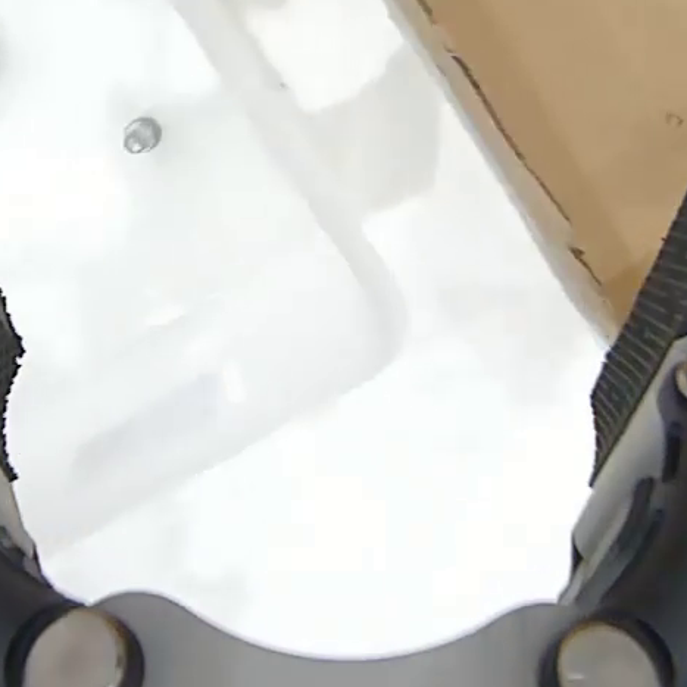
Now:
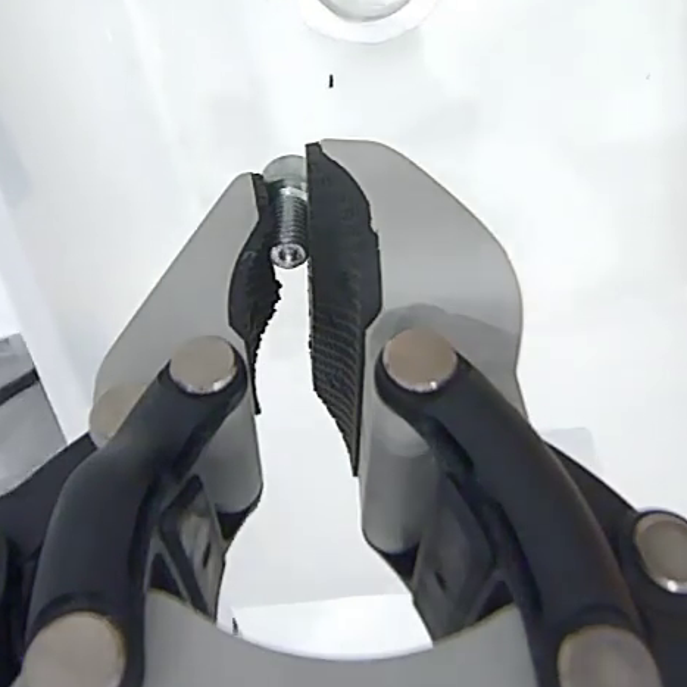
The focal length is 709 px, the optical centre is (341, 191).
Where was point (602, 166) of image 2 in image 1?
[195, 150]
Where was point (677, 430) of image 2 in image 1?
[382, 344]
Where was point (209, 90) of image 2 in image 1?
out of view
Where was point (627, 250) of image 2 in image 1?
[253, 210]
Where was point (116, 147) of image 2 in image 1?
out of view
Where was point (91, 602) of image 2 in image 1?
on the gripper
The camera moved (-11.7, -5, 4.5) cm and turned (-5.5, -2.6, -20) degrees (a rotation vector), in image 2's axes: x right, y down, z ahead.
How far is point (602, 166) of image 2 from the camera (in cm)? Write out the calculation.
Same point in image 1: (195, 150)
Lens distortion: small
With the camera's turn undone = (195, 150) rotated by (5.5, 2.6, 20) degrees = (261, 41)
Shift in x = 261 - 602 = -341 px
Pixels from centre = 261 - 341 = -80 px
Depth = (focal length * move right - pixels from centre * move ahead) / shift = (709 * (-11.7) - (-80) * 4.5) / (-341) = (-8295.3 - (-360)) / (-341) = -7935.3 / (-341) = 23.3 cm
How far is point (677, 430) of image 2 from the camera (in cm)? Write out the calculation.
Same point in image 1: (382, 344)
Lens distortion: too large to triangulate
Depth by eye: about 26.3 cm
